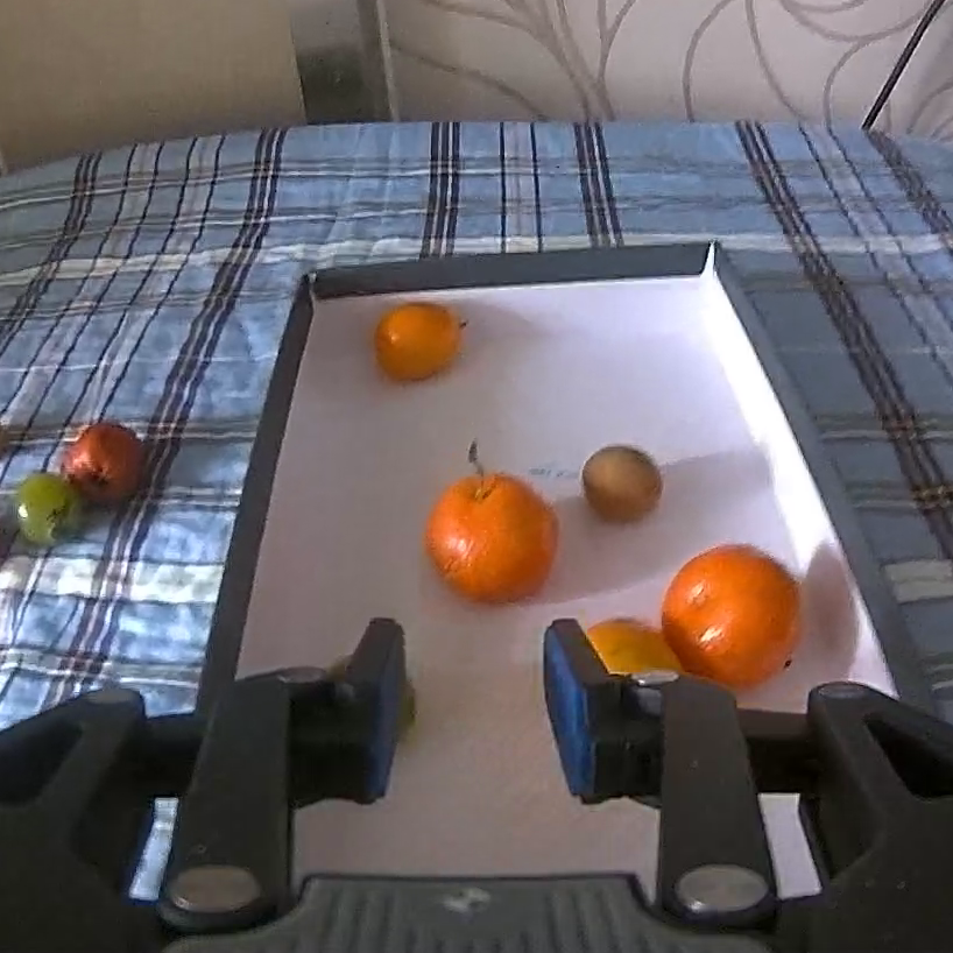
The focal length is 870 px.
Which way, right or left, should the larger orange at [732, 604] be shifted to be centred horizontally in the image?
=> left
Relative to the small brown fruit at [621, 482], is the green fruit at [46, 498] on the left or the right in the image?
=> left
